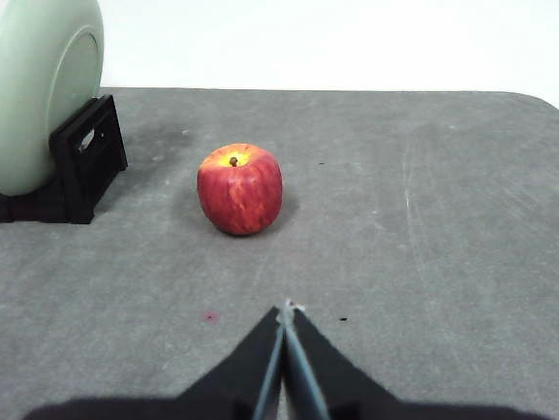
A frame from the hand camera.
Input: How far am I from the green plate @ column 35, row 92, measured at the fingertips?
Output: 28.0 cm
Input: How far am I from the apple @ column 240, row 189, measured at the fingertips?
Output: 21.2 cm
